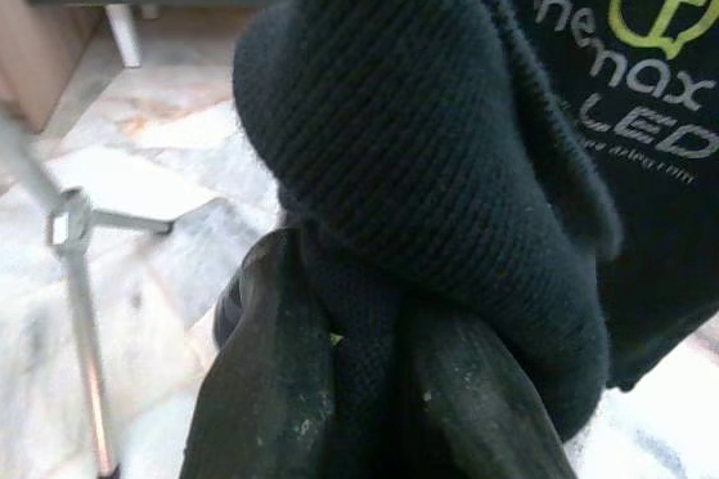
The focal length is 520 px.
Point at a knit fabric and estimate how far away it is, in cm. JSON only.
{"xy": [394, 98], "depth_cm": 5.5}
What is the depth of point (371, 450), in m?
0.062
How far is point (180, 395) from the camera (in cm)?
75.5
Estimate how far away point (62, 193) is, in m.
0.545
